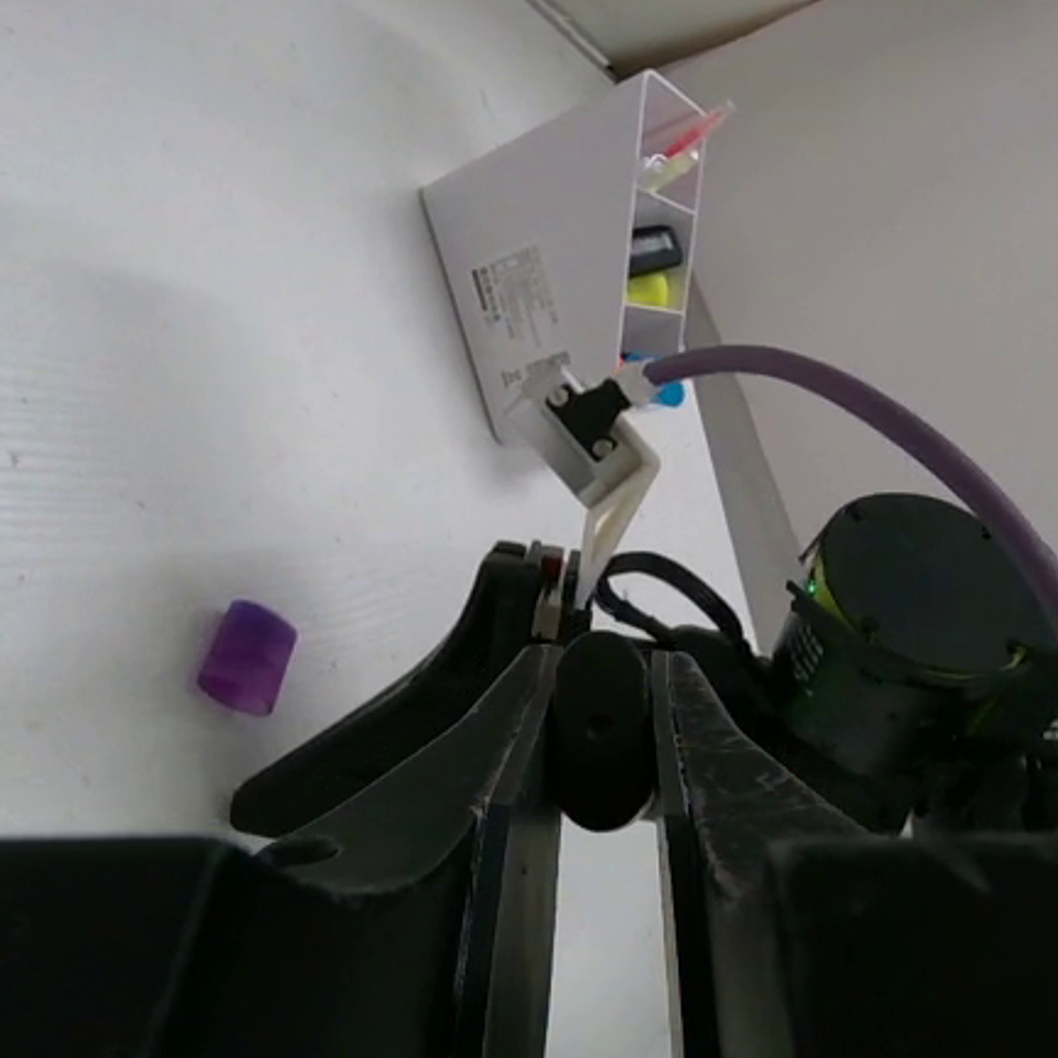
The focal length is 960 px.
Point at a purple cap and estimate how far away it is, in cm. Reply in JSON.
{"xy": [251, 655], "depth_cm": 30.7}
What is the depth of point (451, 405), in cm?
47.5
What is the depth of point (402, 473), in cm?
42.6
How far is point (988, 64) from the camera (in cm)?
81.3
